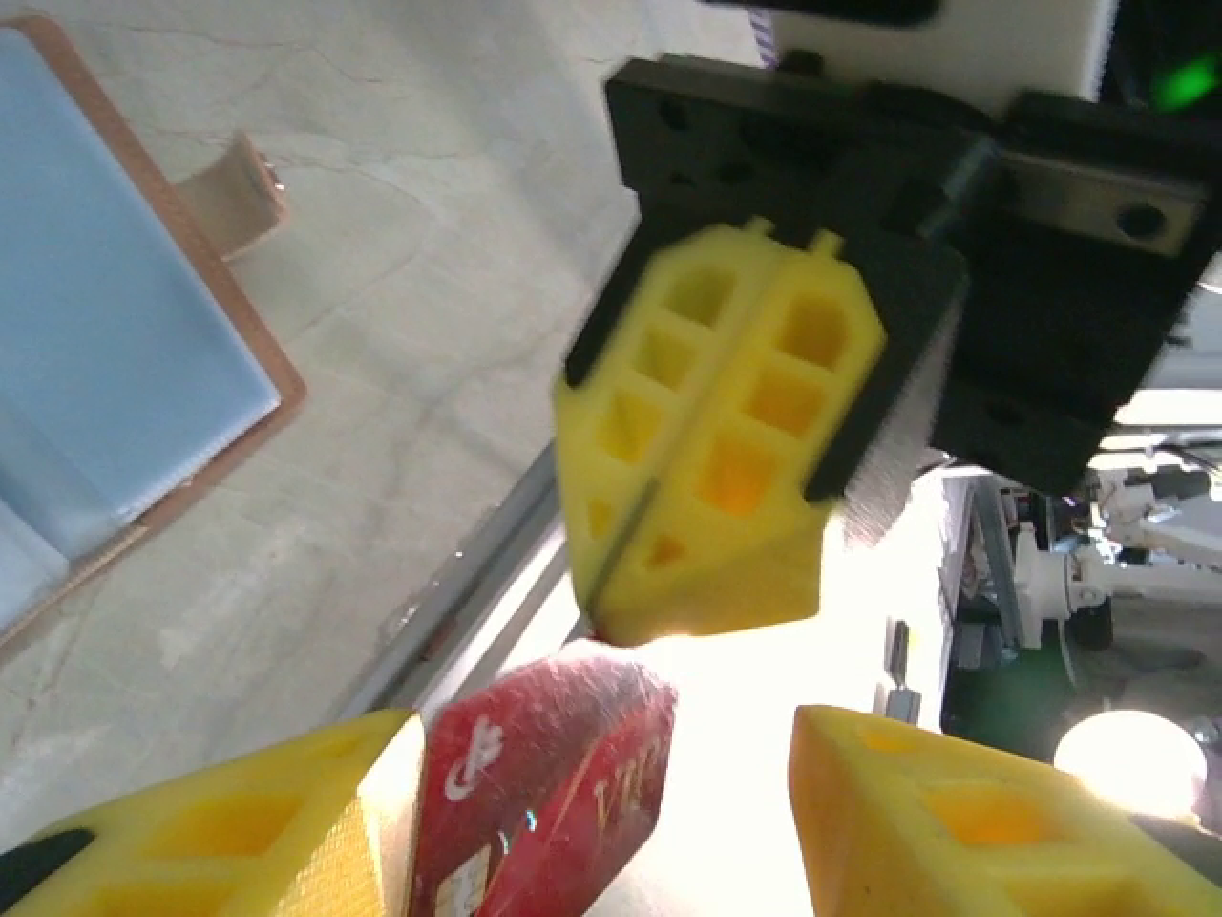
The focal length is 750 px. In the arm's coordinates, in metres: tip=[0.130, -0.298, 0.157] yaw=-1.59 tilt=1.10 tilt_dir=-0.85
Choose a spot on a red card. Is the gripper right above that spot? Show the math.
Red card: pixel (545, 765)
Where the gripper would land: (101, 684)
Error right in the image ~ 0.011 m
Error up in the image ~ -0.007 m
Image right, in the arm's axes = (cos(yaw), sin(yaw)) = (cos(-1.59), sin(-1.59)) = (-0.019, -1.000)
Image up, in the arm's axes = (-sin(yaw), cos(yaw)) = (1.000, -0.019)
Move = error right * image right + error up * image up = 0.011 * (-0.019, -1.000) + (-0.007) * (1.000, -0.019) = (-0.007, -0.011) m
Goal = tip + move = (0.130, -0.298) + (-0.007, -0.011) = (0.123, -0.309) m
Distance to move = sqrt((-0.007)**2 + (-0.011)**2) = 0.013 m
Lined up (within 0.02 m)? 0.013 < 0.02, so yes
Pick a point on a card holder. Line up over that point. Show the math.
Card holder: pixel (115, 363)
Where the gripper would land: (101, 684)
Error right in the image ~ -0.010 m
Error up in the image ~ 0.071 m
Image right, in the arm's axes = (cos(yaw), sin(yaw)) = (cos(-1.59), sin(-1.59)) = (-0.019, -1.000)
Image up, in the arm's axes = (-sin(yaw), cos(yaw)) = (1.000, -0.019)
Move = error right * image right + error up * image up = -0.010 * (-0.019, -1.000) + 0.071 * (1.000, -0.019) = (0.071, 0.009) m
Goal = tip + move = (0.130, -0.298) + (0.071, 0.009) = (0.201, -0.289) m
Distance to move = sqrt(0.071**2 + 0.009**2) = 0.072 m
Lined up before the move (within 0.02 m)? 0.072 >= 0.02, so no
